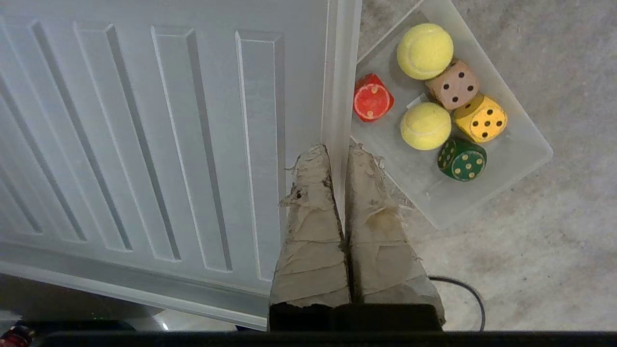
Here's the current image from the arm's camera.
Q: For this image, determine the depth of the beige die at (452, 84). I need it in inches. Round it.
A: 15
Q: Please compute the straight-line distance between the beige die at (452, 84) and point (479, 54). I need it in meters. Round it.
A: 0.04
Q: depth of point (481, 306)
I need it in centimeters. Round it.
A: 61
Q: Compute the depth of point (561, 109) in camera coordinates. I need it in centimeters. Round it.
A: 44
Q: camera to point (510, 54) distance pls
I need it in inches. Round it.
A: 16
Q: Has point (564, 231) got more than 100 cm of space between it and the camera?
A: No
